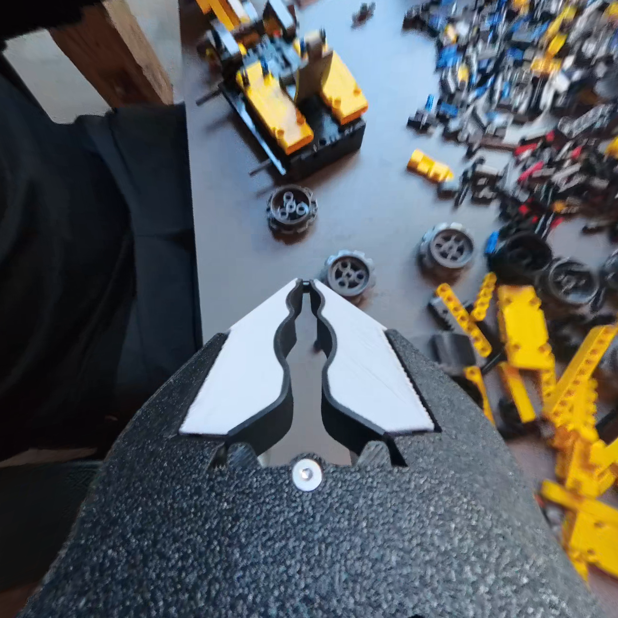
Point <299, 105> is how far from the grey wheel hub seen at <349, 276>? A rough figure will do.

13 cm

Out of point <396, 410> and the grey wheel hub seen at <349, 276>, which is closer in?

point <396, 410>

I'm wondering how far point <197, 60> is from point <557, 193>. A rough figure will do.

32 cm

Tell me how much more distant point <510, 33> is than point <268, 412>. A rough figure will do.

15 cm

Distance, point <463, 88> to point <268, 412>? A rough figure will do.

29 cm

hey which is further back, point <299, 105> or point <197, 60>

point <197, 60>

If I'm looking through this camera, how far away is point <557, 193>? A rough figure will do.

19 cm

What's the depth to point <463, 88>? A rough figure will do.

21 cm

